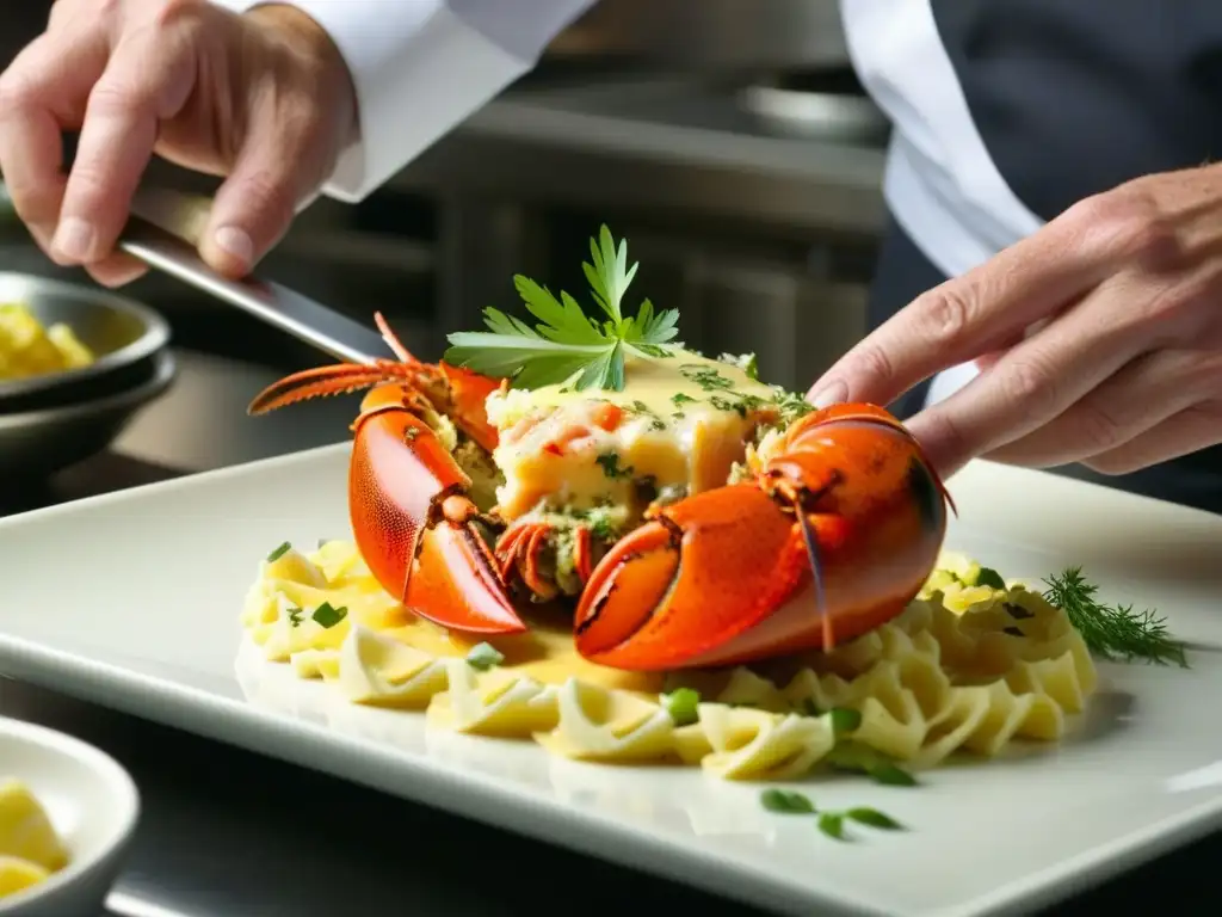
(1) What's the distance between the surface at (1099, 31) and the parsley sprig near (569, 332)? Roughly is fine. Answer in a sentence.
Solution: As the crow flies, the surface at (1099, 31) to the parsley sprig near (569, 332) is 332 mm.
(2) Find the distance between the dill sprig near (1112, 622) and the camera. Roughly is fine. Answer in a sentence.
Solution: The dill sprig near (1112, 622) has a depth from the camera of 837 mm.
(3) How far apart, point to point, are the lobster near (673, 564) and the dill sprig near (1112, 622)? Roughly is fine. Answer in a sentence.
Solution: The distance from the lobster near (673, 564) to the dill sprig near (1112, 622) is 159 mm.
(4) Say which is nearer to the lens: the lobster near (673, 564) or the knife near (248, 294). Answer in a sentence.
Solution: In the depth comparison of the lobster near (673, 564) and the knife near (248, 294), the closer one is the lobster.
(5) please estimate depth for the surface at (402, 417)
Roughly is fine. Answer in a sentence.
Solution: Looking through the camera, the surface at (402, 417) is about 832 mm away.
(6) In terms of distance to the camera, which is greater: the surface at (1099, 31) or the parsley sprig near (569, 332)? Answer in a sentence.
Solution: When the surface at (1099, 31) and the parsley sprig near (569, 332) are compared by camera distance, the farther is the surface at (1099, 31).
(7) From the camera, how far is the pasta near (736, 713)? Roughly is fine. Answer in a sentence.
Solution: Along the camera's viewing axis, the pasta near (736, 713) is 736 mm out.
